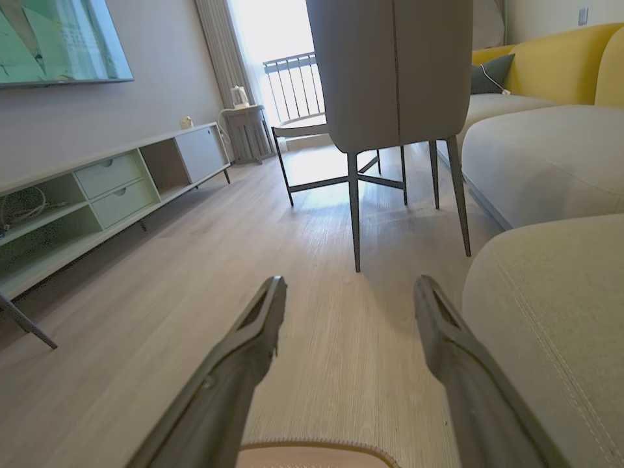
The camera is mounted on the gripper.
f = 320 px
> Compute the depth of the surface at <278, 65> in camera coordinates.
around 368.5 centimetres
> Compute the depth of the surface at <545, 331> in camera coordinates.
around 29.7 centimetres
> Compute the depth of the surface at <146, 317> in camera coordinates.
around 118.4 centimetres
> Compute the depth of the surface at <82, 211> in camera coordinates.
around 162.8 centimetres
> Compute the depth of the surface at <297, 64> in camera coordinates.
around 367.0 centimetres
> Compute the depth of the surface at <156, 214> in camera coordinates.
around 244.8 centimetres
